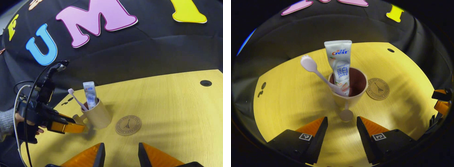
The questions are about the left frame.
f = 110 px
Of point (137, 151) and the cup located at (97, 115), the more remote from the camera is the cup located at (97, 115).
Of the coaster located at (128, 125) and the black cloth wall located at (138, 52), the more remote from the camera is the black cloth wall.
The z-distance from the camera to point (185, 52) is 37.2 centimetres.
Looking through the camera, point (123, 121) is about 31.9 centimetres away.
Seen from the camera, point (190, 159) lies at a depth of 11.0 centimetres.
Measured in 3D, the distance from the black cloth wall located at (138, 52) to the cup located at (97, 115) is 35.6 centimetres.
